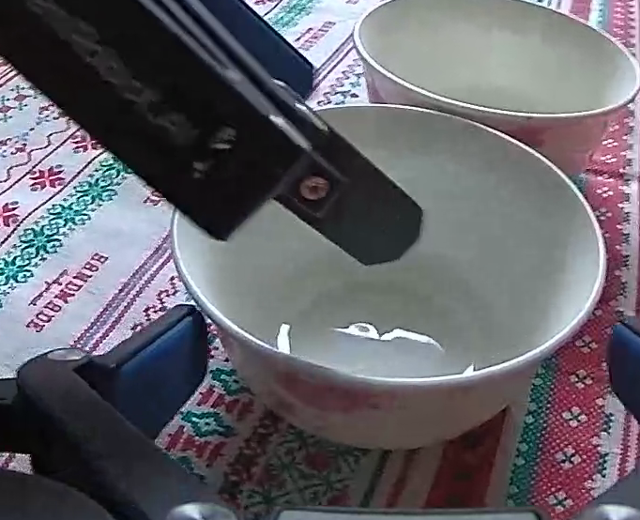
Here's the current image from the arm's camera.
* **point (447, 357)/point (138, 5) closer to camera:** Point (138, 5)
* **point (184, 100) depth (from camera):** 9.6cm
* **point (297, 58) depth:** 19.8cm
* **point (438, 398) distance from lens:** 12.6cm
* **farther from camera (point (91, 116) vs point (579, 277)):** Point (579, 277)
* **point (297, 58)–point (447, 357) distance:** 9.5cm
